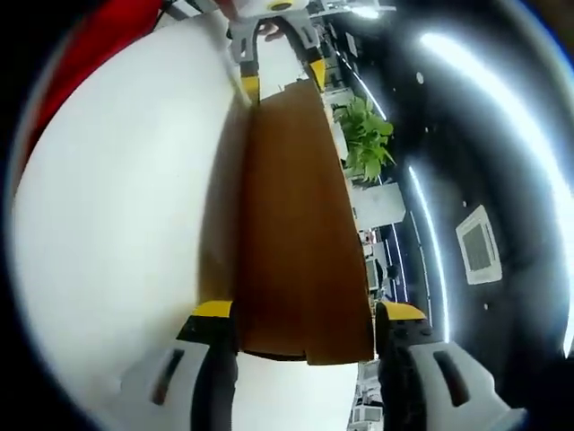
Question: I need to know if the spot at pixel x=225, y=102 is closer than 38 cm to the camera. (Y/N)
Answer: Y

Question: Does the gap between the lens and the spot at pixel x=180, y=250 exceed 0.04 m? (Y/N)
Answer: Y

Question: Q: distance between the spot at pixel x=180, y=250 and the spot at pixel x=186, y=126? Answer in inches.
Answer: 3.5 in

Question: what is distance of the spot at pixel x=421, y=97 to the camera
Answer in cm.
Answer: 227.0 cm

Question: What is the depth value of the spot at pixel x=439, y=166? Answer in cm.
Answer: 251.7 cm

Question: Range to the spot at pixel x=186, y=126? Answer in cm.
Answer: 10.9 cm

